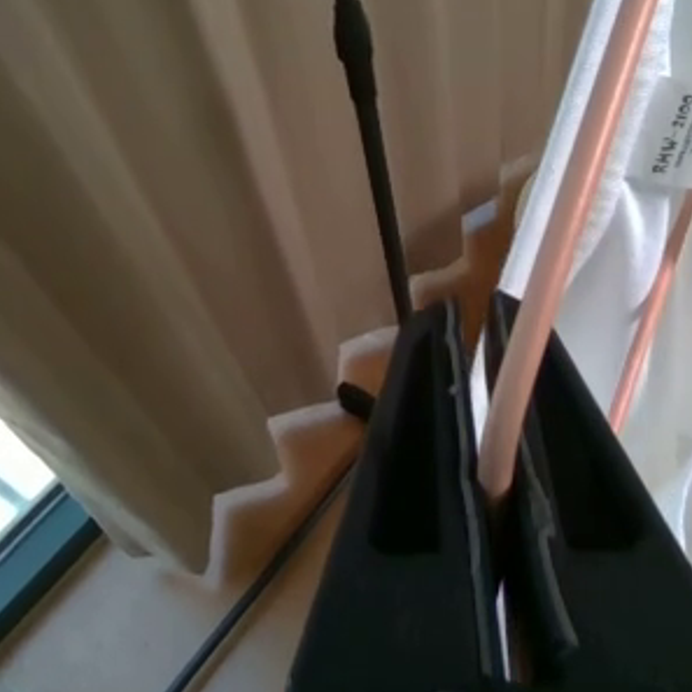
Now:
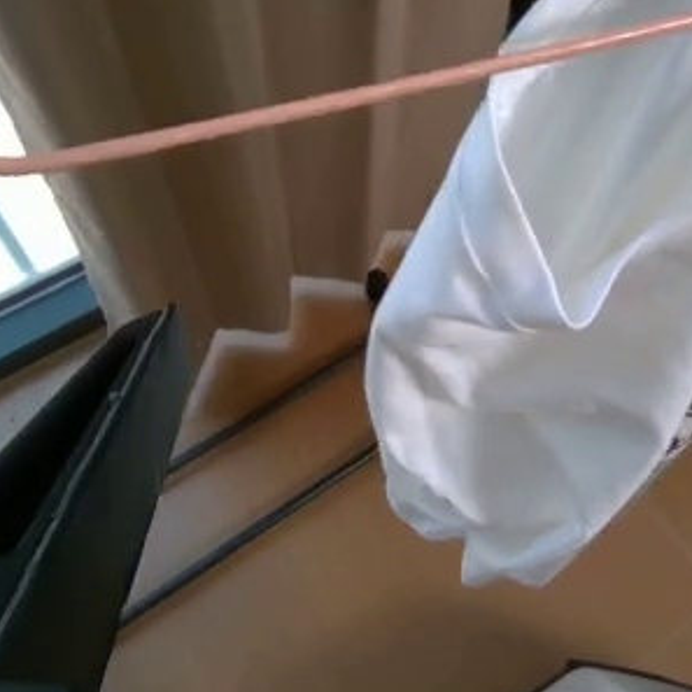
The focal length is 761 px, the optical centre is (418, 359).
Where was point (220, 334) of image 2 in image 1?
[217, 499]
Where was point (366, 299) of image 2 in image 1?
[346, 413]
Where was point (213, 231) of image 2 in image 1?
[173, 401]
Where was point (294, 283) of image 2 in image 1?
[272, 425]
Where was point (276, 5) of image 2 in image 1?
[154, 177]
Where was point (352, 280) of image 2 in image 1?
[325, 401]
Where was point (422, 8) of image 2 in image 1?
[290, 133]
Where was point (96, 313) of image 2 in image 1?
[90, 523]
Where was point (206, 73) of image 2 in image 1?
[111, 258]
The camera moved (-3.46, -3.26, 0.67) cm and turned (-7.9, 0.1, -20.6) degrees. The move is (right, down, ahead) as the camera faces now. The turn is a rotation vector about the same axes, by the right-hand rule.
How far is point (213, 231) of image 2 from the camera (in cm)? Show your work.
Same point in image 1: (173, 401)
Lens distortion: small
With the camera's turn undone = (173, 401) rotated by (7.9, -0.1, 20.6) degrees = (189, 208)
Parallax in x = 189 - 213 = -24 px
Pixels from centre = 189 - 418 = -229 px
Depth = (focal length * move right - pixels from centre * move ahead) / parallax = (761 * (-3.46) - (-229) * 0.67) / (-24) = (-2633.06 - (-153.43)) / (-24) = -2479.63 / (-24) = 103.3 cm
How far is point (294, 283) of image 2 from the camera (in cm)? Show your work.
Same point in image 1: (272, 425)
Lens distortion: small
With the camera's turn undone = (272, 425) rotated by (7.9, -0.1, 20.6) degrees = (275, 266)
Parallax in x = 275 - 294 = -19 px
Pixels from centre = 275 - 418 = -143 px
Depth = (focal length * move right - pixels from centre * move ahead) / parallax = (761 * (-3.46) - (-143) * 0.67) / (-19) = (-2633.06 - (-95.81)) / (-19) = -2537.25 / (-19) = 133.5 cm
